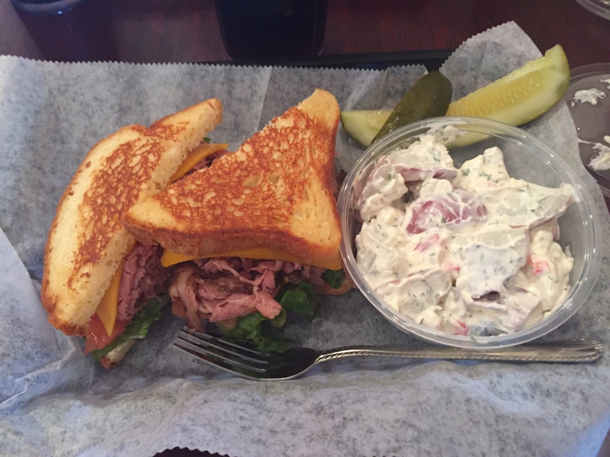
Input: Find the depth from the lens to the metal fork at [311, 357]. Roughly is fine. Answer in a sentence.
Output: From the lens, the metal fork at [311, 357] is about 25 cm away.
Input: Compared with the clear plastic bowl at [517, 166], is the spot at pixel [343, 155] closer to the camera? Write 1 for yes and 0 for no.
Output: 0
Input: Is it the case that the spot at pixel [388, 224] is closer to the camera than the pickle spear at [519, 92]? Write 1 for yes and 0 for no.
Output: 1
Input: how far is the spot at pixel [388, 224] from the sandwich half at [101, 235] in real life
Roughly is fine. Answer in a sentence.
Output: A straight line from the sandwich half at [101, 235] to the spot at pixel [388, 224] would be 12 cm long.
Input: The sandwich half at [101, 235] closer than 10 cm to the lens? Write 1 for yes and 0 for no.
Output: 0
